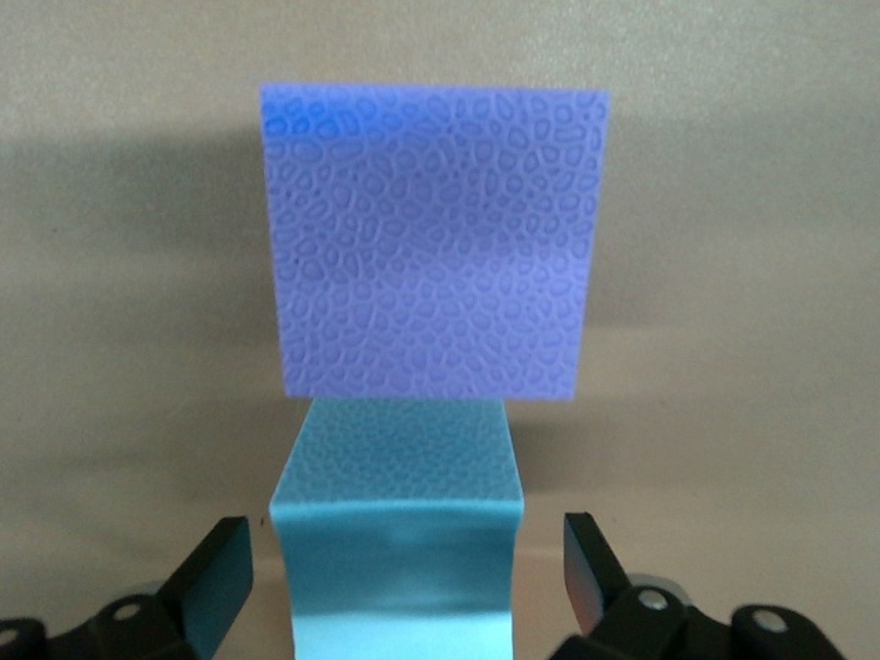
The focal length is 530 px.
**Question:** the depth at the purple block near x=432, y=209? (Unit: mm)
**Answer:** 94mm

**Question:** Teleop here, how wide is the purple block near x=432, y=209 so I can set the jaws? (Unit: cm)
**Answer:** 5.7cm

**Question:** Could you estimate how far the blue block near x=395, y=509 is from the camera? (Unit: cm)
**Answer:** 11.5cm

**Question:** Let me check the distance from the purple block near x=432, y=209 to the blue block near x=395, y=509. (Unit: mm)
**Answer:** 64mm

